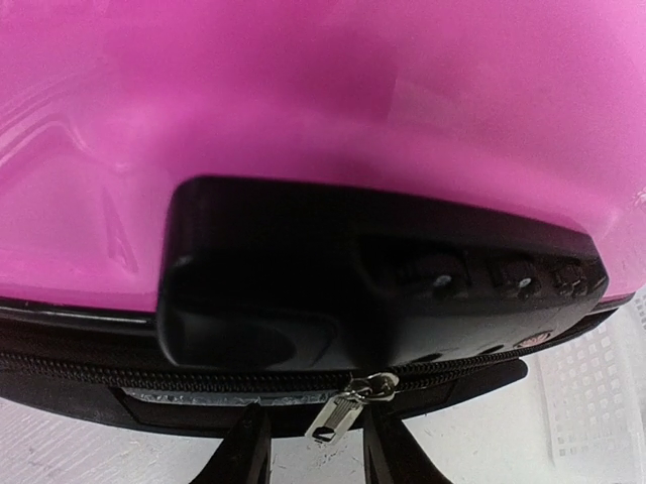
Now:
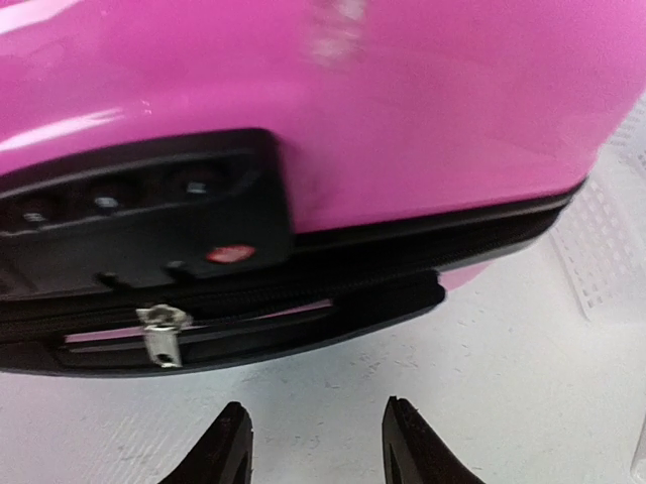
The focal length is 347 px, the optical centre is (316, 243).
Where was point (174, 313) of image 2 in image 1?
moved
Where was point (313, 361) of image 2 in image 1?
hidden
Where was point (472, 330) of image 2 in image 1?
[439, 444]
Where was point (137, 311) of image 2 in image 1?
moved
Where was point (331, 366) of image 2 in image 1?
[284, 444]
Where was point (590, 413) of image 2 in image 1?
out of view
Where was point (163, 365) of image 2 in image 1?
moved
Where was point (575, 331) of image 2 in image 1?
[537, 467]
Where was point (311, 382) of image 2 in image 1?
hidden
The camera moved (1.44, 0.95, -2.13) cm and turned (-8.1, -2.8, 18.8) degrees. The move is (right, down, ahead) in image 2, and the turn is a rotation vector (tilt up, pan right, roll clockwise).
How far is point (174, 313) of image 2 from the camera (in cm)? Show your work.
In image 1: it moved, so can't triangulate
Depth by eye ≈ 9.8 cm
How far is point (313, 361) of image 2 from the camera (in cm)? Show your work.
In image 1: hidden, so can't triangulate
Depth by eye ≈ 20.9 cm
